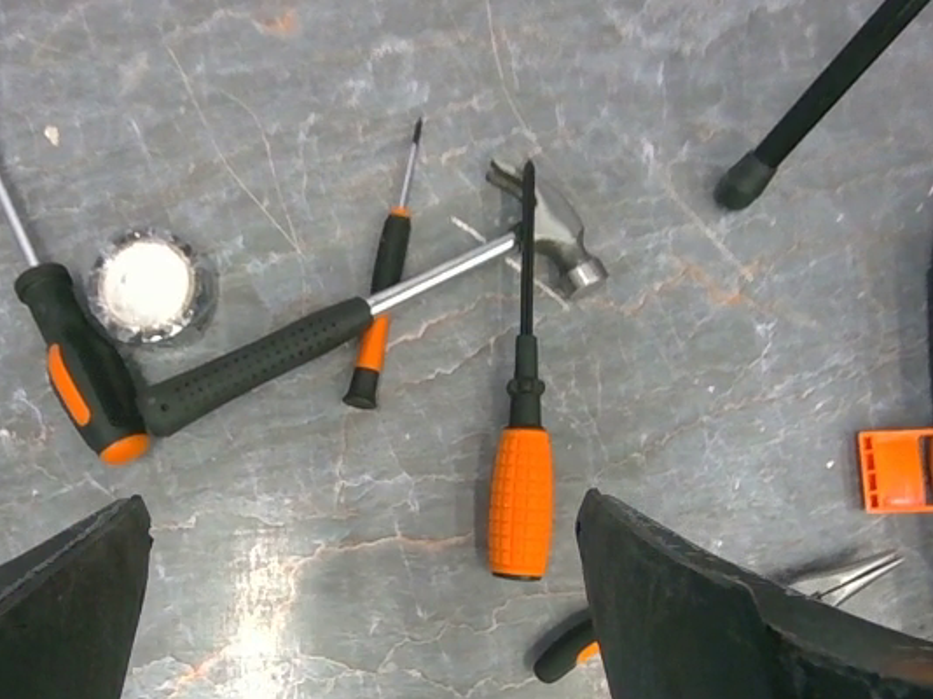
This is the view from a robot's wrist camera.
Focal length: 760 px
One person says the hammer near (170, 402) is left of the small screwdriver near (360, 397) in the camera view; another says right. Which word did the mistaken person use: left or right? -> right
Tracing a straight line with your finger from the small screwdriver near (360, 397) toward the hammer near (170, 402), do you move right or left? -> left
